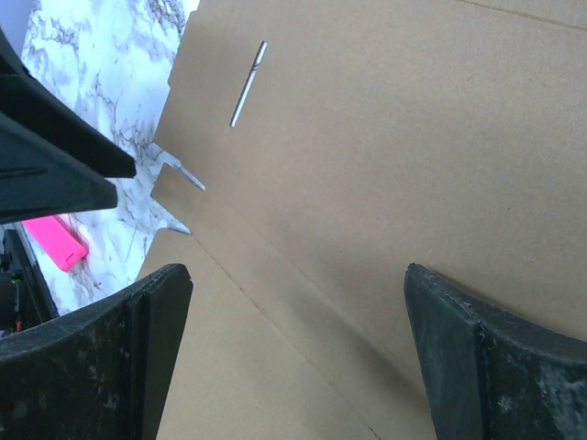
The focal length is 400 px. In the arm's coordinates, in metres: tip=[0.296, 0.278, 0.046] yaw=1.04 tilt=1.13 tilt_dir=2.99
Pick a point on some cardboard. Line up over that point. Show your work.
Cardboard: pixel (462, 137)
Going straight down, the gripper lands at: (344, 272)
Offset right in the picture ≈ 0.054 m
Offset up in the picture ≈ 0.048 m
Picture right, in the arm's axes = (cos(yaw), sin(yaw)) = (cos(1.04), sin(1.04)) = (0.506, 0.862)
Picture up, in the arm's axes = (-sin(yaw), cos(yaw)) = (-0.862, 0.506)
Move = offset right × picture right + offset up × picture up = 0.054 × (0.506, 0.862) + 0.048 × (-0.862, 0.506) = (-0.014, 0.071) m
Goal = tip + move = (0.296, 0.278) + (-0.014, 0.071) = (0.282, 0.349) m
Distance to move = √((-0.014)² + 0.071²) = 0.072 m
Lined up before moving (within 0.02 m)? 0.072 ≥ 0.02, so no
